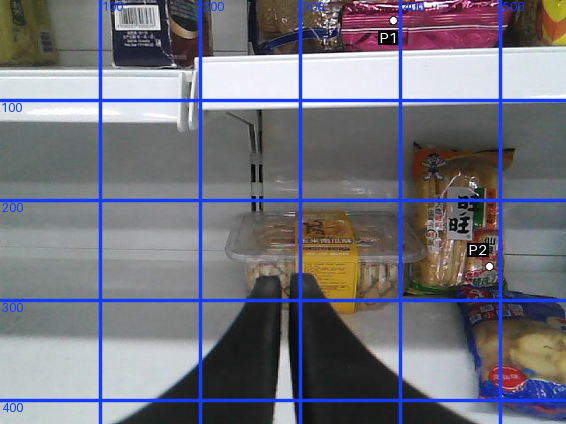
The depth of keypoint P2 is 573 millimeters.
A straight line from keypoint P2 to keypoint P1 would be 378 millimeters long.
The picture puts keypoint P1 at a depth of 330 millimeters.
